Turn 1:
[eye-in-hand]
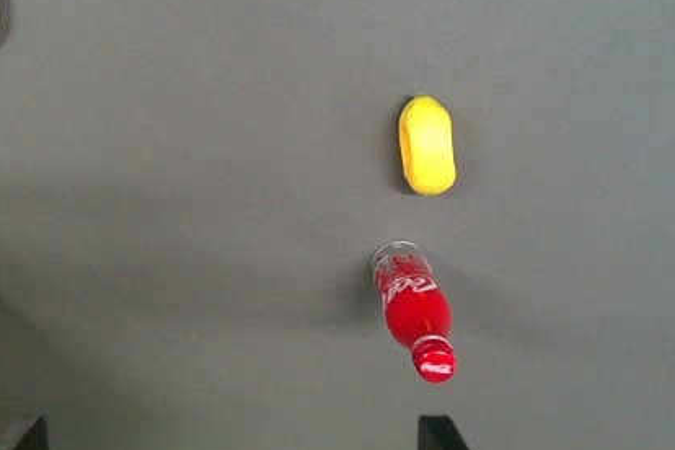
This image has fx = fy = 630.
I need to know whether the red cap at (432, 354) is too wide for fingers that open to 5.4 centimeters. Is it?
No.

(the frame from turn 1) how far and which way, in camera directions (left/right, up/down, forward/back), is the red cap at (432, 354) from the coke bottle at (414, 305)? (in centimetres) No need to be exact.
0 centimeters to the right, then 3 centimeters down, then 5 centimeters back.

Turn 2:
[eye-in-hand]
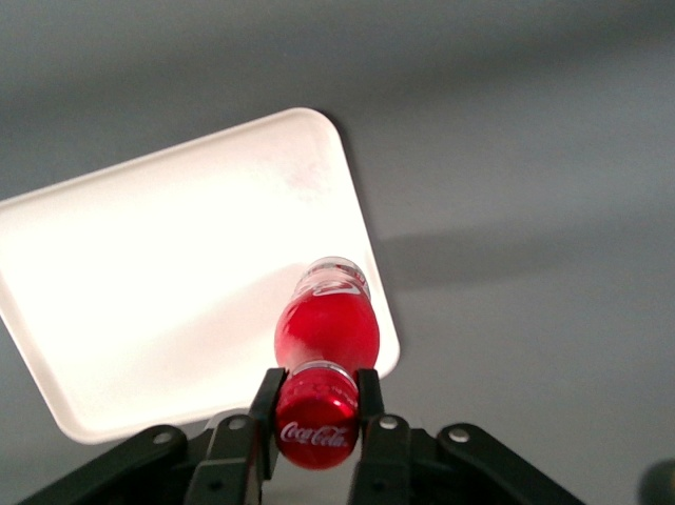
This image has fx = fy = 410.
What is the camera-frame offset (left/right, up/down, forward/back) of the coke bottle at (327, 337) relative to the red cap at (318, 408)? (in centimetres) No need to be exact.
0 centimeters to the right, then 1 centimeter up, then 5 centimeters forward.

